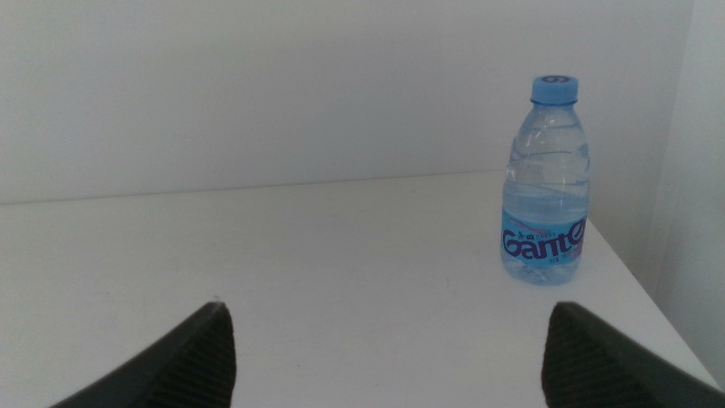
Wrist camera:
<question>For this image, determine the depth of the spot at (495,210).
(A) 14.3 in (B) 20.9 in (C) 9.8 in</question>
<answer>(B)</answer>
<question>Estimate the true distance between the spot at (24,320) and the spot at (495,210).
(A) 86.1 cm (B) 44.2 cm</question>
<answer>(B)</answer>
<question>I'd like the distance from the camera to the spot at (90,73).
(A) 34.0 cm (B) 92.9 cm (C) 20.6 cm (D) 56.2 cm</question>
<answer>(D)</answer>
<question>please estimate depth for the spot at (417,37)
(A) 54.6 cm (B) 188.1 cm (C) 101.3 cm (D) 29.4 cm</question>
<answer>(A)</answer>
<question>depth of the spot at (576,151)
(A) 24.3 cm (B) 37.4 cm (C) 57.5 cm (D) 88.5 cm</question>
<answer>(B)</answer>
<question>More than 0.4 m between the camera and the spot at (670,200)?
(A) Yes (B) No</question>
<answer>(A)</answer>
